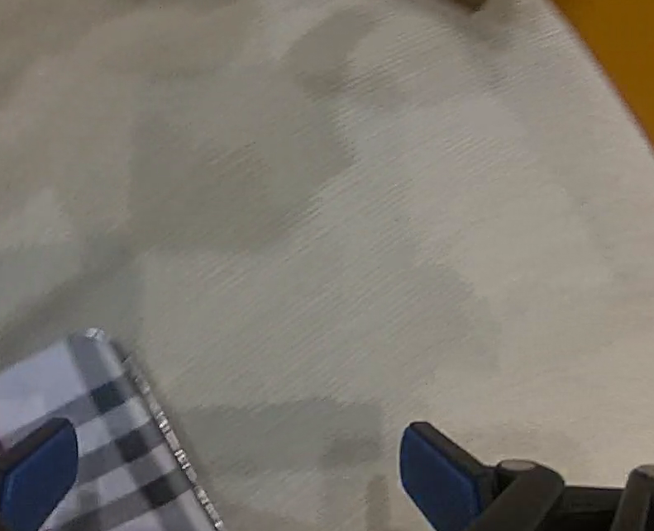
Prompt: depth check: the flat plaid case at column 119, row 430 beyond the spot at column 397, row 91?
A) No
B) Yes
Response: A

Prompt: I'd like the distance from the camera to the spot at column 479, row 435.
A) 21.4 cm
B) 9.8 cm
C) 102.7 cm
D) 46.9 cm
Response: A

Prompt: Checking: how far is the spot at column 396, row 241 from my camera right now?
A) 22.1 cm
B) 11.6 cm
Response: A

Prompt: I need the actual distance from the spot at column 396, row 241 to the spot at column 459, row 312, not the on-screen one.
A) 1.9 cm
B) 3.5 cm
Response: B

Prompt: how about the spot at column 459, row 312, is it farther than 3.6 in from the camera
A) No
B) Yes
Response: B

